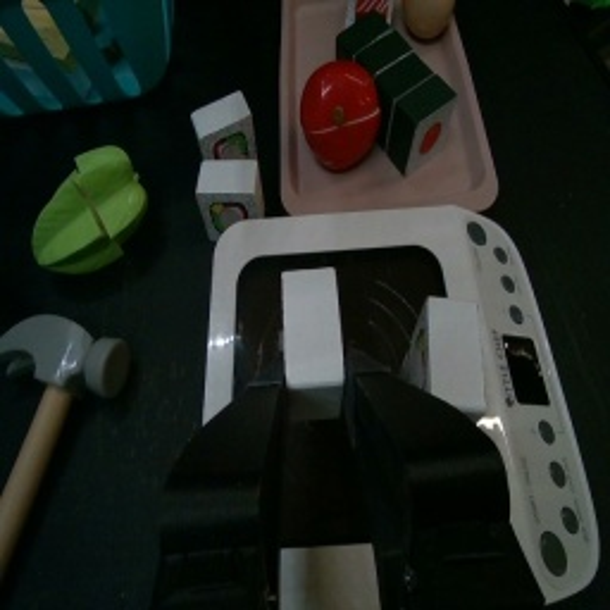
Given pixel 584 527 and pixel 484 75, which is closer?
pixel 584 527

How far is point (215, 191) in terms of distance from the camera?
214mm

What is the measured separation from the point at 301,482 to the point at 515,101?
261mm

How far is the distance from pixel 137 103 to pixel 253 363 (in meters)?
0.21

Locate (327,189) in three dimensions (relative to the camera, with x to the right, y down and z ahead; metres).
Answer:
(0.015, -0.060, 0.252)

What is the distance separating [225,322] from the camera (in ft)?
0.62

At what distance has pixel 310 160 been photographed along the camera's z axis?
26.2cm

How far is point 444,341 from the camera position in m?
0.15

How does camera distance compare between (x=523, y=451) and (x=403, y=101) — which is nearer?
(x=523, y=451)

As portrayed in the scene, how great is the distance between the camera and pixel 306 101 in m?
0.23

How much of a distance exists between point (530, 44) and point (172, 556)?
1.191ft

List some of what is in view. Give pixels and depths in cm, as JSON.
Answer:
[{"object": "stove", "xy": [489, 299], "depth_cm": 19.2}, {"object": "pink tray", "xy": [477, 172], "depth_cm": 24.8}, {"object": "toy hammer", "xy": [60, 382], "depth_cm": 19.5}]

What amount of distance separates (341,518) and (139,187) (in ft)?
0.61

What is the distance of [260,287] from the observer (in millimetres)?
198

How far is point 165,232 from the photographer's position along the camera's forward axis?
0.25m

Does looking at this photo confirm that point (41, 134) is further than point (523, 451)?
Yes

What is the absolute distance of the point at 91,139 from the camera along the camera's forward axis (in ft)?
0.93

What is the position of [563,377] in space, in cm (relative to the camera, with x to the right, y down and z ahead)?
(14.2, 2.9, 20.4)
